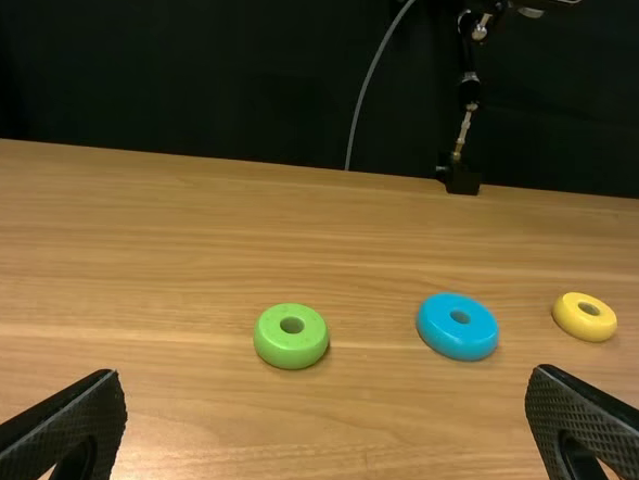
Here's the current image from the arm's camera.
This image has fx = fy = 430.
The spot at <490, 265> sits 43.9 centimeters from the camera.
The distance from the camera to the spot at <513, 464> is 24.6 centimeters.
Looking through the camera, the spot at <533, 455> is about 25.2 centimeters away.
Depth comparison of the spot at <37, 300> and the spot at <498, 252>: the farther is the spot at <498, 252>.
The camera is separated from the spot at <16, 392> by 24.3 centimeters.
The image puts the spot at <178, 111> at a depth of 66.6 centimeters.
